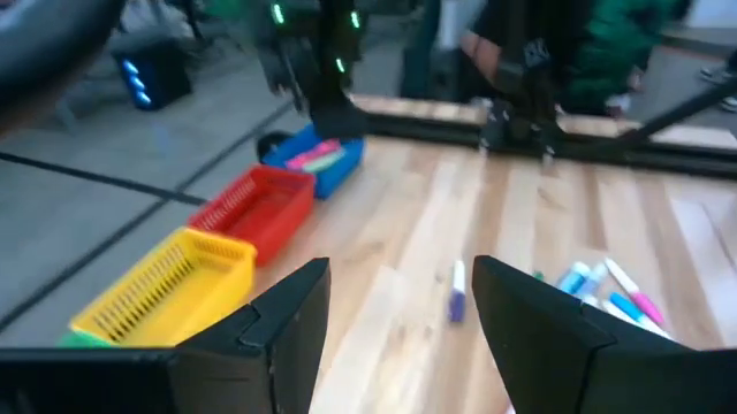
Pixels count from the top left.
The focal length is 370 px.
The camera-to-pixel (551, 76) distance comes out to 22.5 inches.
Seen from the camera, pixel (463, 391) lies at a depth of 13.3 inches.
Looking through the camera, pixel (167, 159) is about 99.2 inches away.
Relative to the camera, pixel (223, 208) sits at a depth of 20.6 inches.
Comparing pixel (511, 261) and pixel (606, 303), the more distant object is pixel (511, 261).
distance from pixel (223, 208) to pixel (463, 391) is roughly 15.1 inches
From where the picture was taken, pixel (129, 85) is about 122.4 inches away.
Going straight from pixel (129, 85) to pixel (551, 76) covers 139.1 inches.
